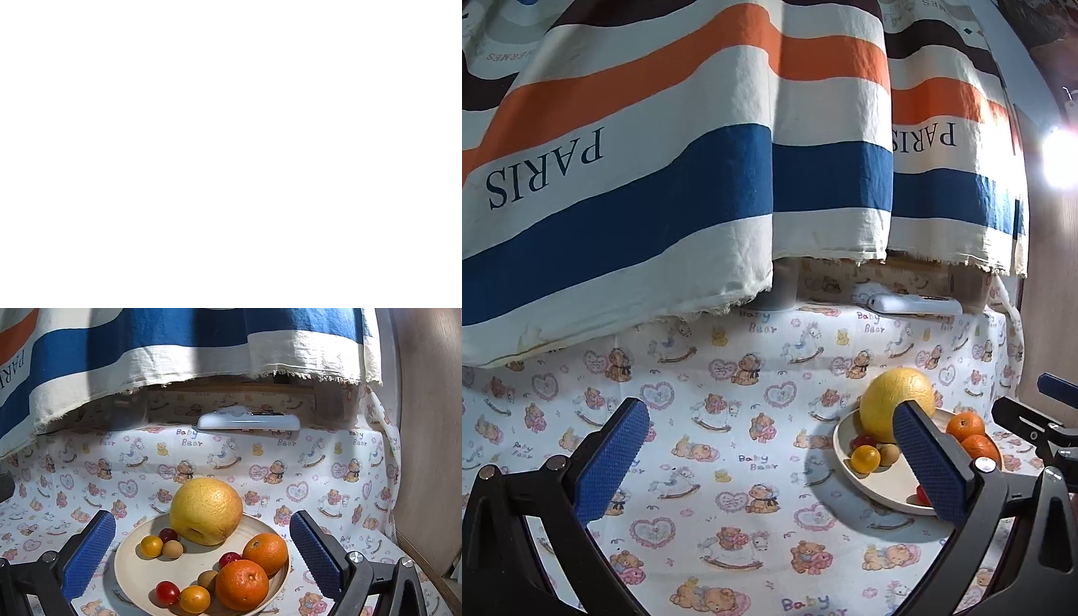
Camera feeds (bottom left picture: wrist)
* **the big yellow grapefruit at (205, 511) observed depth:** 224 millimetres
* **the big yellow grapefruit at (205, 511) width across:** 84 millimetres
